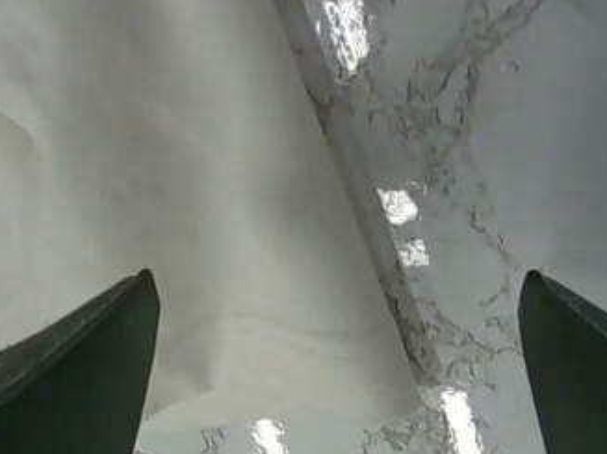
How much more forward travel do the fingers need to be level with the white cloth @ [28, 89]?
Around 6.1 cm.
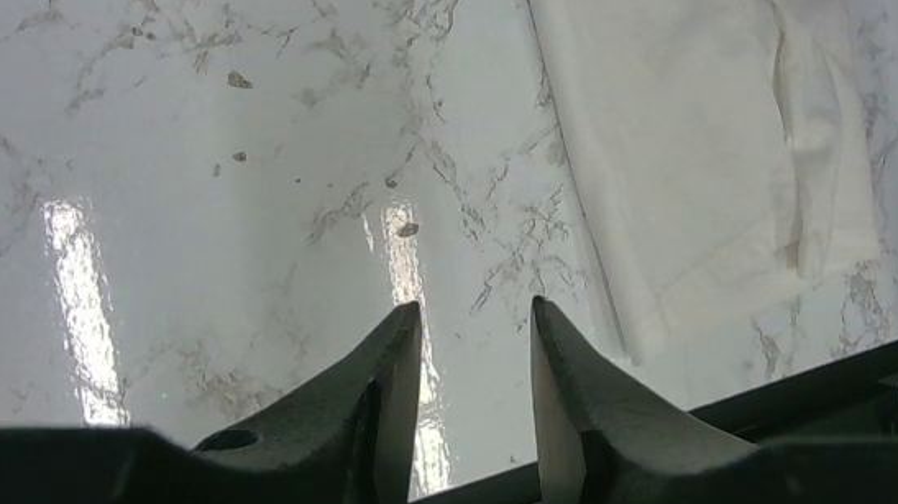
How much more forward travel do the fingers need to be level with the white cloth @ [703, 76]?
Around 24.6 cm.
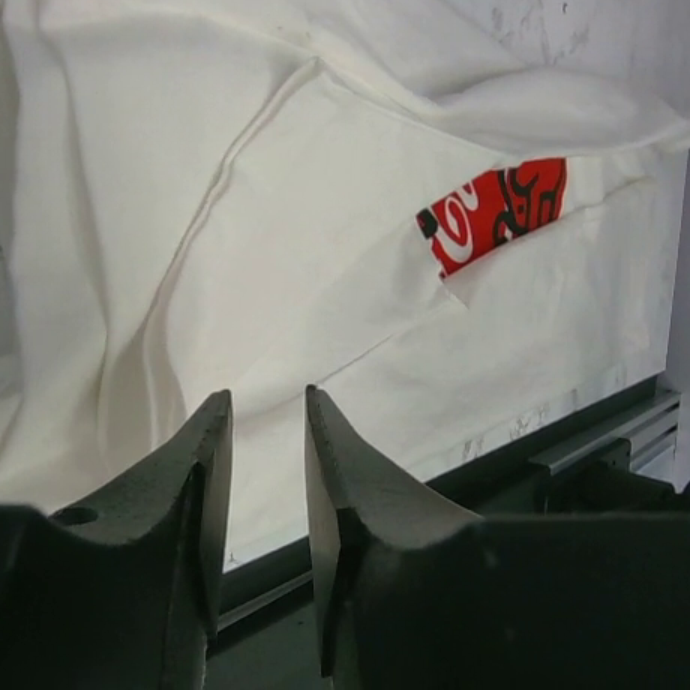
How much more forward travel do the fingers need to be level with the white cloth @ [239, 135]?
Around 13.2 cm.
